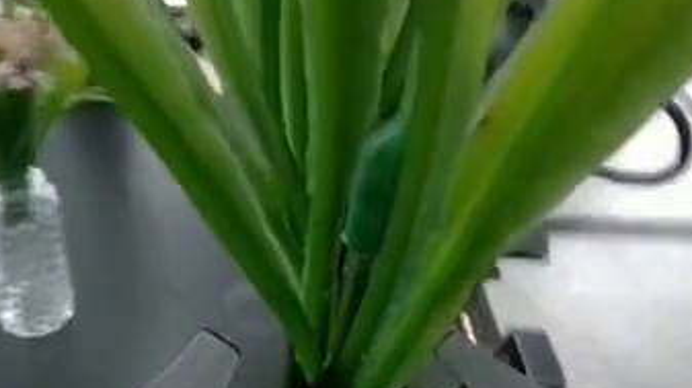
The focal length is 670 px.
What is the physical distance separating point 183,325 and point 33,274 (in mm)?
124

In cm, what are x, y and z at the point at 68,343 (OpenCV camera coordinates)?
(-20.2, 10.9, 46.4)

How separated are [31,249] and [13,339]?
0.312 ft

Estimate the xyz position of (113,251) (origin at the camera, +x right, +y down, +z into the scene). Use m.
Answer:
(-0.192, 0.048, 0.532)

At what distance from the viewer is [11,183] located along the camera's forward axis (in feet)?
1.207

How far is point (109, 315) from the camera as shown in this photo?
48.9cm

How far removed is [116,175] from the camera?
0.591 meters

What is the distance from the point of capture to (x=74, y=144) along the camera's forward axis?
608 mm

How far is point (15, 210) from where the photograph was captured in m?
0.381

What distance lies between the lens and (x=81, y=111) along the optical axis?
643 mm

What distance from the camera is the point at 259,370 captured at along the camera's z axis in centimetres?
6.6

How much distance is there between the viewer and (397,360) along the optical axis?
71 mm

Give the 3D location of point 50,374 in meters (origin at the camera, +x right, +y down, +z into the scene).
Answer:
(-0.207, 0.127, 0.445)

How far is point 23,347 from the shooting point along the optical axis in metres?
0.453
